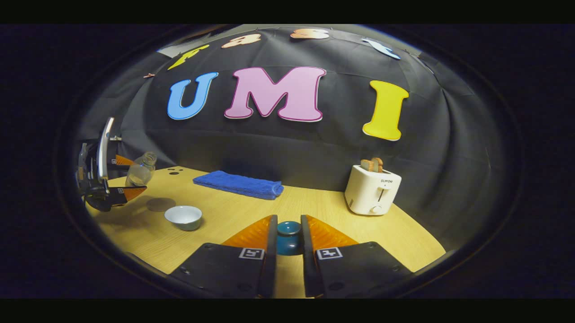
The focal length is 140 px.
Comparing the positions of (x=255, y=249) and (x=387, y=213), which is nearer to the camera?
(x=255, y=249)

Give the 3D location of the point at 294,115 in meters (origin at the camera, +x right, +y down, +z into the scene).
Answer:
(0.024, -0.223, 0.432)

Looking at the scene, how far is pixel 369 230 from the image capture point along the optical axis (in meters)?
0.26

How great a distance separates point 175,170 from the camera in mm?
541

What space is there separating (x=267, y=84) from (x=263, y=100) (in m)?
0.08

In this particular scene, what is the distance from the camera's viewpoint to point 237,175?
0.57 meters

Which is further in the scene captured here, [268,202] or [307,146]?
[307,146]

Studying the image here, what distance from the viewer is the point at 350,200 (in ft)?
1.28

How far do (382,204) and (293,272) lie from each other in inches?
12.79

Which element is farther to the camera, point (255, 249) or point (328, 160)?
point (328, 160)

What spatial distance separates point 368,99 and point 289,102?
0.30 metres

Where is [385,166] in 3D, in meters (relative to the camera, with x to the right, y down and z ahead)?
(0.412, -0.029, 0.457)

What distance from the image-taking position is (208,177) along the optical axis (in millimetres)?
486

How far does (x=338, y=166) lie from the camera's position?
1.617 feet

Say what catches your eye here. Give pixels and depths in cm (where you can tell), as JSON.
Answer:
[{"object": "teacup lid", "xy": [289, 227], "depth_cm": 12.2}, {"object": "white toaster", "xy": [372, 189], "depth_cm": 31.0}, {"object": "round brown coaster", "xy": [160, 205]}, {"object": "folded blue towel", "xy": [239, 184], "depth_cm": 47.0}]

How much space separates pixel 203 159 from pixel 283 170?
1.319ft

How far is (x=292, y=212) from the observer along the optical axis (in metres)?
0.35

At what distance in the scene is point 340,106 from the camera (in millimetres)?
396
